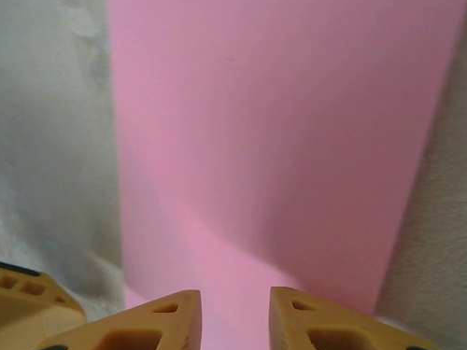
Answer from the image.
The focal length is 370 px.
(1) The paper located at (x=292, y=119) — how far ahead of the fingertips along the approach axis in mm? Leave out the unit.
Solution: 19
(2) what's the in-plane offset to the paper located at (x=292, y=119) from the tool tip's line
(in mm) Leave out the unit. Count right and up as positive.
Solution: (14, 43)
